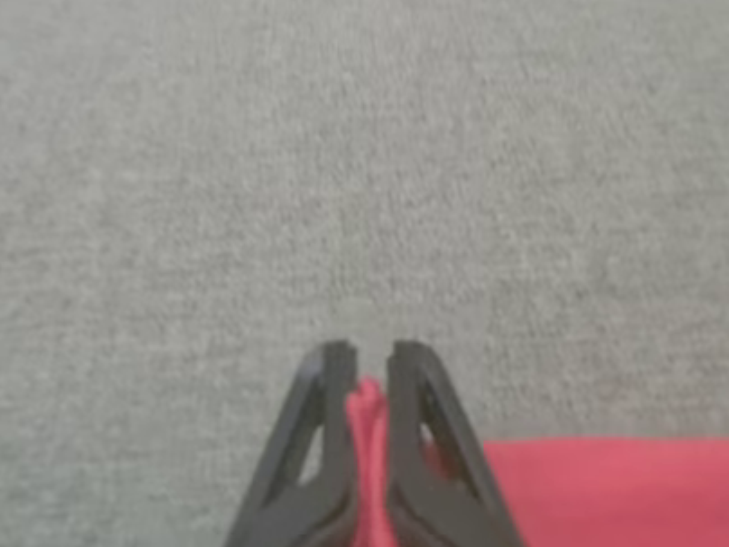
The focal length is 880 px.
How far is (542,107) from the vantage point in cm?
16.9

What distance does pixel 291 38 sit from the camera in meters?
0.196

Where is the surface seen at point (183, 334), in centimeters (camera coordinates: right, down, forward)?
(-2.7, 0.9, 13.2)

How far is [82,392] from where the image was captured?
125mm

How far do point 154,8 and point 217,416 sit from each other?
0.422ft

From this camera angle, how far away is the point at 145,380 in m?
0.126

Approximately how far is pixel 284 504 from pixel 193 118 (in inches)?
4.36

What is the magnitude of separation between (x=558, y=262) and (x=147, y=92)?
93 millimetres

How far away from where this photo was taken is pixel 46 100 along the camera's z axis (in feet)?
0.601

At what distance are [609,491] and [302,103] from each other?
0.099m

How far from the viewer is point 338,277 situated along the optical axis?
138 mm

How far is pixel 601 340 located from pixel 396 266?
0.033 meters

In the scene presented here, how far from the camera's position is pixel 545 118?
0.166 meters

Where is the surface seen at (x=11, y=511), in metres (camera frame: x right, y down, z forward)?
(-0.045, 0.031, 0.113)

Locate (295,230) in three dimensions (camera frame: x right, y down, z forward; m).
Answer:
(-0.011, -0.007, 0.147)

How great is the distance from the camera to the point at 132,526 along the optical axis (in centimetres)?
11.0

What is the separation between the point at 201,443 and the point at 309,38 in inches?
4.25

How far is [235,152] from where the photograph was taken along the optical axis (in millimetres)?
163
